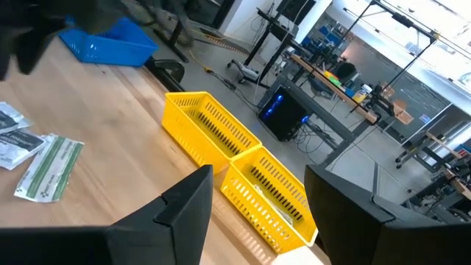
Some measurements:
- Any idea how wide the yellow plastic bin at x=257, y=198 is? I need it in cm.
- About 15.1 cm.
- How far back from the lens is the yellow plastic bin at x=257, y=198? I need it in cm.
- It's roughly 32.1 cm from the lens.
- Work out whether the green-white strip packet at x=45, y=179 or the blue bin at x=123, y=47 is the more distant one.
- The blue bin is further.
